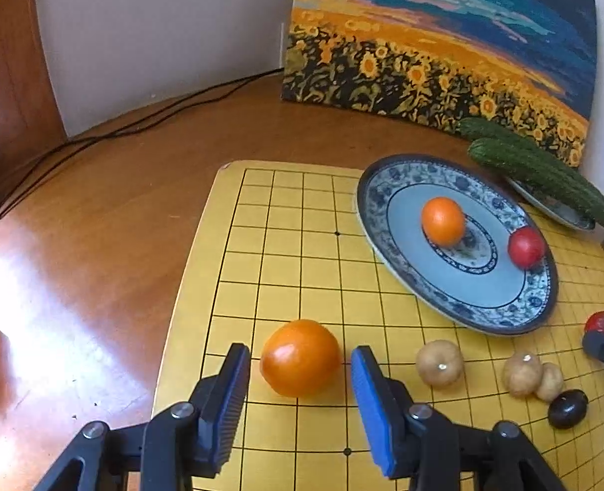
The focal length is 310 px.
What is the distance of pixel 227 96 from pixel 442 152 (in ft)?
0.916

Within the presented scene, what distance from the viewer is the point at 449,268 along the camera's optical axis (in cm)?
18.4

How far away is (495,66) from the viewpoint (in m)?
0.297

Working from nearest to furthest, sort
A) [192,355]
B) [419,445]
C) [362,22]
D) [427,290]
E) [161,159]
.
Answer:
[419,445] → [192,355] → [427,290] → [161,159] → [362,22]

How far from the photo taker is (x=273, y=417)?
12.1 cm

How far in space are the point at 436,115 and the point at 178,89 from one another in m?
0.349

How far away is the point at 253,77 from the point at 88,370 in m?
0.401

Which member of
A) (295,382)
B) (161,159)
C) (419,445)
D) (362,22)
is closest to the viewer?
(419,445)

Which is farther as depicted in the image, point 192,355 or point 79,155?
point 79,155

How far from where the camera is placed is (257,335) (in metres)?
0.148

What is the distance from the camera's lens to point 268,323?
153mm

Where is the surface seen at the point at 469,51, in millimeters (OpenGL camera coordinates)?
(218, 261, -295)

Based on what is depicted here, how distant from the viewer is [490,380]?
0.138 meters

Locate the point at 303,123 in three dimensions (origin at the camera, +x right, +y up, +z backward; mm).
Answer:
(2, 136, -318)

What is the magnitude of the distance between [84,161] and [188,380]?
0.887 feet

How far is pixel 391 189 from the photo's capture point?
0.227 meters

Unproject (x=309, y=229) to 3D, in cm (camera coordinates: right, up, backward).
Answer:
(0.5, 1.0, -20.0)

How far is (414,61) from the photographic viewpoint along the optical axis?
1.031 ft

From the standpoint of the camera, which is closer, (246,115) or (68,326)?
(68,326)

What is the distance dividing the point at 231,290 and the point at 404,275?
3.81 inches

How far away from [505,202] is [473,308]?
13.5 cm

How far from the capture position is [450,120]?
34.4 centimetres

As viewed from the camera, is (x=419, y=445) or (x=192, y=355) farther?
(x=192, y=355)
